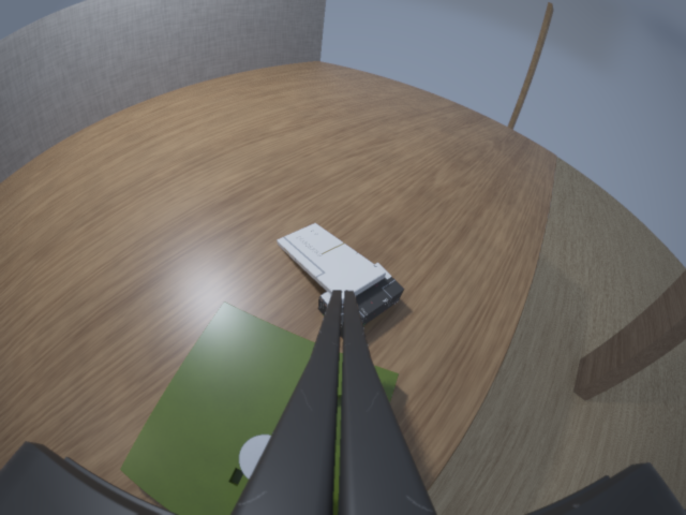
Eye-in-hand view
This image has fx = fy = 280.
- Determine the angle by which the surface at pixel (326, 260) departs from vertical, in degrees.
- approx. 77°
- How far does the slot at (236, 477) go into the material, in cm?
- approx. 0.7 centimetres
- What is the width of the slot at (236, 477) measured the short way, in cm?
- approx. 0.6 centimetres
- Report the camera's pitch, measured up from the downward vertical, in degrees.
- approx. 42°
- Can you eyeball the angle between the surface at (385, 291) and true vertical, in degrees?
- approx. 90°
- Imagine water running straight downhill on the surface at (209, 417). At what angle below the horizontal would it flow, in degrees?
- approx. 0°
